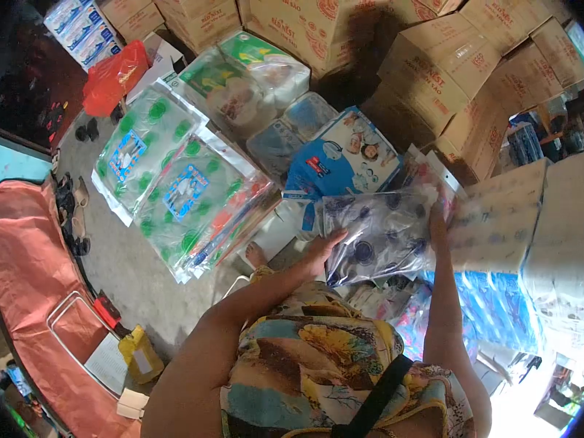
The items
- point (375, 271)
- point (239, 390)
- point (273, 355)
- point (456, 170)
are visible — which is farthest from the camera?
point (456, 170)

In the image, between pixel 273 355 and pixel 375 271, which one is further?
pixel 375 271

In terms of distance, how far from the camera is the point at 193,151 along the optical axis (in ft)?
1.64

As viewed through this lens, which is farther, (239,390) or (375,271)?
(375,271)

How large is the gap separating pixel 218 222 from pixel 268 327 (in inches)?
11.33

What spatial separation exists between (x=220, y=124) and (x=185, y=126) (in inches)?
13.79

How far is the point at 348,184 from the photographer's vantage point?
54.3 centimetres

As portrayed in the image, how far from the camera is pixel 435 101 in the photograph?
0.52 meters

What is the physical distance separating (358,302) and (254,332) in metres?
1.00

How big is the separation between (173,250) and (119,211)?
0.20m

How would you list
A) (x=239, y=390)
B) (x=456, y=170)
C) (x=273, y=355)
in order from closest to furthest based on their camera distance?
(x=239, y=390), (x=273, y=355), (x=456, y=170)

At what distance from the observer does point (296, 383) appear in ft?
0.52

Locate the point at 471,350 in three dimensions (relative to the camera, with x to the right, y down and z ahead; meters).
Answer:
(0.623, 0.462, 0.487)

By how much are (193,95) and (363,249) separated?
2.947ft

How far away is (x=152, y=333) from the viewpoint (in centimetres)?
118.5

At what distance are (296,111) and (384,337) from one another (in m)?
0.83

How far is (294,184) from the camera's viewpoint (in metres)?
0.57

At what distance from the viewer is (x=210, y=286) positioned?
1220 mm

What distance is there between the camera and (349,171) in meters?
0.54

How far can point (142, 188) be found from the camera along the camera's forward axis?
45.6 centimetres

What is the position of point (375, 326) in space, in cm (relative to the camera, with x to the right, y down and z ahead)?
(11.0, 14.3, 25.9)

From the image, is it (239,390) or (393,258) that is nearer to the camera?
(239,390)

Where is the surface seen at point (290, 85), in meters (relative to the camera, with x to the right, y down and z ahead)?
(-0.009, -0.534, 0.782)
